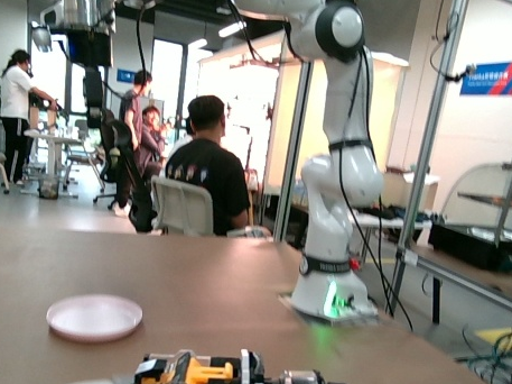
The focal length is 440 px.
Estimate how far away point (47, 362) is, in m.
0.744
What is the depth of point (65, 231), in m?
1.530
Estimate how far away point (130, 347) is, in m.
0.832
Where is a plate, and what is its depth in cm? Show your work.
Position in the image: (83, 318)
Opposite edges: (46, 318), (141, 318)
Span in the image = 141 - 46 = 95 px
True span: about 18.3 cm
Depth = focal length * true span / span in the image = 440 * 18.3 / 95 = 84.8 cm
